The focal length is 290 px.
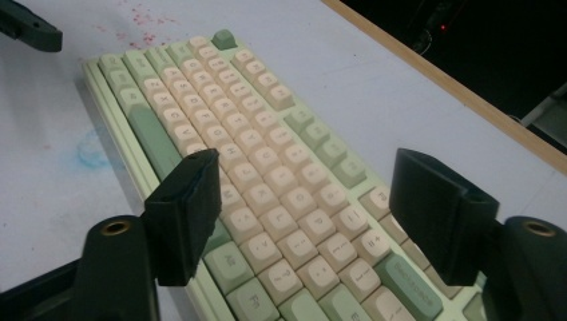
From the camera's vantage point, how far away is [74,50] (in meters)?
0.27

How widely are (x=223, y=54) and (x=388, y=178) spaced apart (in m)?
0.19

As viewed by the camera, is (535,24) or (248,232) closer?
(248,232)

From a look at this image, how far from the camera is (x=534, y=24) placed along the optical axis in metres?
1.28

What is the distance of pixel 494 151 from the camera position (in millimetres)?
319

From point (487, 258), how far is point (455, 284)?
0.037ft

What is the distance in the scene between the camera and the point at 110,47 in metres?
0.29

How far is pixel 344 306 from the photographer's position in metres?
0.14

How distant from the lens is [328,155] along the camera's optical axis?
205 mm

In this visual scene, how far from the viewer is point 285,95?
235 millimetres

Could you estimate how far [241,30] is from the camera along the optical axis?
1.219ft

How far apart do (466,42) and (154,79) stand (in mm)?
1808

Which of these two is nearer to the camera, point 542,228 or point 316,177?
point 542,228

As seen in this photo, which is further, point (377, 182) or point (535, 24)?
point (535, 24)

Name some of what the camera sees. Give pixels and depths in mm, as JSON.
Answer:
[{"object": "keyboard", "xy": [228, 134], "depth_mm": 206}]

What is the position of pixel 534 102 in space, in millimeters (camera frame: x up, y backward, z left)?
(262, -1302, -1135)

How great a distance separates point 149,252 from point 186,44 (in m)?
0.25

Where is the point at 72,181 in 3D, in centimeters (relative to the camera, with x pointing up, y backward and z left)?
(-1.4, -18.8, 13.7)
